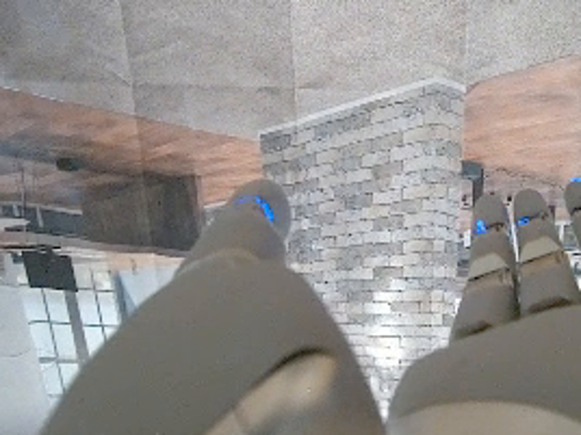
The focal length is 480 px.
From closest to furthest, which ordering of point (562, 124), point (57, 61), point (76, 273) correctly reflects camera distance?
point (562, 124)
point (57, 61)
point (76, 273)

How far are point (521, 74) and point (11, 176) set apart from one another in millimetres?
714

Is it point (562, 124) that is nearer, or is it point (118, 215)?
point (562, 124)

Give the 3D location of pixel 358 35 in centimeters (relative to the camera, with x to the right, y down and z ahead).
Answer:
(8.7, -21.2, 59.5)

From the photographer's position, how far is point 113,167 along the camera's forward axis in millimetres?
751

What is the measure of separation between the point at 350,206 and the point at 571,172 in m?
0.31

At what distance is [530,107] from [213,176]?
44.0 cm

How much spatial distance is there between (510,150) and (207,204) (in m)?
0.43

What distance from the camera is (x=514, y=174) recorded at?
0.60m

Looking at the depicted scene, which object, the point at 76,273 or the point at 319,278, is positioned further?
the point at 76,273

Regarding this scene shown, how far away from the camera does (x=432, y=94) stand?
1.952 ft

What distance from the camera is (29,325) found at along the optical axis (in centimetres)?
88.9

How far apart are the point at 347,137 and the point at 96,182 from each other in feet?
1.18

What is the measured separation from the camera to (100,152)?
2.452ft

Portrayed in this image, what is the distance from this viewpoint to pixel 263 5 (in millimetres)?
614

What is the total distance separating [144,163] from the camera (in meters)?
0.74

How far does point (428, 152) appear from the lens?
625 mm

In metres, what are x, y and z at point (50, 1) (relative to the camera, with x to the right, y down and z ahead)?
(-0.285, -0.252, 0.689)

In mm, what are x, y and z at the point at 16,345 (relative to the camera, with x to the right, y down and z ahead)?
(-408, 181, 910)

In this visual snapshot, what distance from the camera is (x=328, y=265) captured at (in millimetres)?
718

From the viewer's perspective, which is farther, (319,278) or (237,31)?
(319,278)

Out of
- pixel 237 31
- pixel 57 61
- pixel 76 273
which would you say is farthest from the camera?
pixel 76 273

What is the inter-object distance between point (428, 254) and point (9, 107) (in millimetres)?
597
